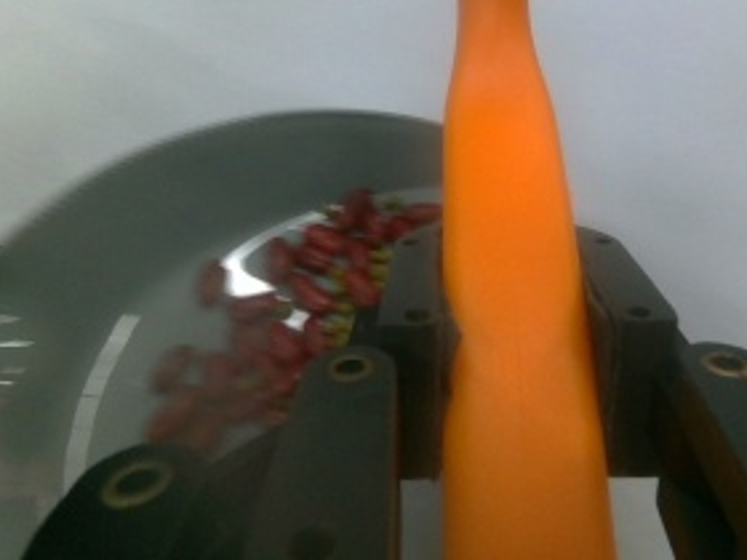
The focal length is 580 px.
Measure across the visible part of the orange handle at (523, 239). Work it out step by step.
Physical size ≈ 2.2 cm
Endpoints: (443, 243), (574, 238)
Size in pixels = sqrt((574 - 443)^2 + (243 - 238)^2) = 131 px
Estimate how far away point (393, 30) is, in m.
0.252
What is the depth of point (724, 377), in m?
0.068
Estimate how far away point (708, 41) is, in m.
0.234
